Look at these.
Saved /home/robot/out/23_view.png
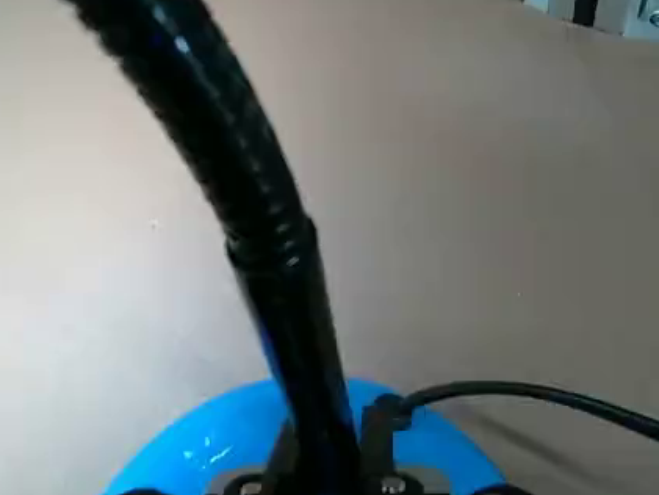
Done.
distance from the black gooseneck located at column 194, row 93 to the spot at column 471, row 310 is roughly 17.3cm
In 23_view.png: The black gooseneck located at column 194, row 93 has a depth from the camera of 6.0cm.
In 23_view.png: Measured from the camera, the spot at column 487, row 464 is 17.7cm away.
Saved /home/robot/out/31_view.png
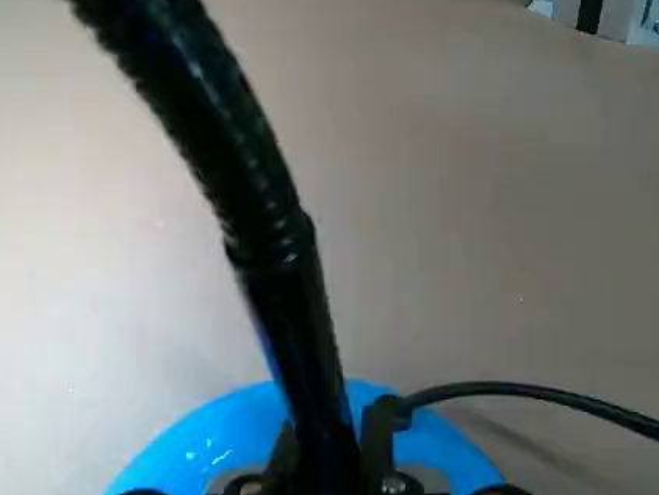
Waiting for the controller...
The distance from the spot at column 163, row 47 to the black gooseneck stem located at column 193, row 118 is 0.8cm.
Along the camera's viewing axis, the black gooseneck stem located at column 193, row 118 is 6.2cm out.
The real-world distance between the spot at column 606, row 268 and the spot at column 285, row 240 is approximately 17.7cm.
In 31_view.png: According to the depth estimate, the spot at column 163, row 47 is 5.7cm from the camera.
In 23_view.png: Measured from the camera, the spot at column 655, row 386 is 18.8cm away.
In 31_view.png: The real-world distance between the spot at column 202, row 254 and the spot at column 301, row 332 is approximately 17.8cm.
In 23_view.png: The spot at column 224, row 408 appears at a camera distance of 20.4cm.
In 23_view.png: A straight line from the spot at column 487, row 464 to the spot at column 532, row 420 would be 2.5cm long.
